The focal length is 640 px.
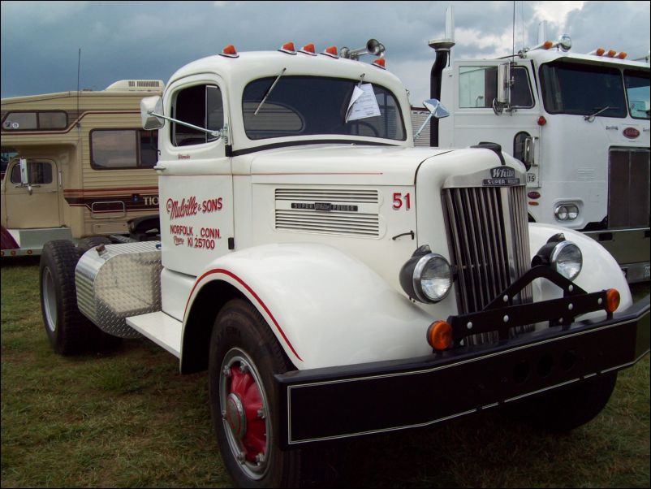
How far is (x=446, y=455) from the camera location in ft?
11.0

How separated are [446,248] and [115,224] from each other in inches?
367

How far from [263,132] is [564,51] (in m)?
5.06

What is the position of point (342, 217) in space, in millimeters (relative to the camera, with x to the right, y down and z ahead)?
(84, -131, 3100)

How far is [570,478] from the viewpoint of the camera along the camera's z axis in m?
3.17

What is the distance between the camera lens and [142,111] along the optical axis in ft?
12.7

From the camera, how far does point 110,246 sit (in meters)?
4.85

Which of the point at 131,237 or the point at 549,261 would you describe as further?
the point at 131,237

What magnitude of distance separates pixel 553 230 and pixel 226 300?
6.51ft

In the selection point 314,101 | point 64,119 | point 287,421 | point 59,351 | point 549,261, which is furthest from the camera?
point 64,119

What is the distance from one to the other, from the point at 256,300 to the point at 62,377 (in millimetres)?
2711

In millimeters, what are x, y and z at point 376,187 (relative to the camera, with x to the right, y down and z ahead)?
(232, -262, 2938)

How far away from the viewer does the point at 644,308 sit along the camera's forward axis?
3.10 meters

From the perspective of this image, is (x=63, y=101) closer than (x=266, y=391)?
No

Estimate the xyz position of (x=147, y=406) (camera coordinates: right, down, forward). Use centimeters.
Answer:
(-115, 105, 415)

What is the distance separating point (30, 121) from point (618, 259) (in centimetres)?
924

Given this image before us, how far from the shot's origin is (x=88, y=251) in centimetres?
501

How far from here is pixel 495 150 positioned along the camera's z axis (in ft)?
9.84

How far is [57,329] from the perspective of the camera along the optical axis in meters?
5.18

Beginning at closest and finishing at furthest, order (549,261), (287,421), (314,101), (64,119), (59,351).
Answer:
(287,421), (549,261), (314,101), (59,351), (64,119)

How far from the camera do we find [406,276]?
103 inches

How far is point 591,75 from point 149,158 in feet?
23.4

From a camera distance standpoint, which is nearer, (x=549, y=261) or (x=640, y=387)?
(x=549, y=261)
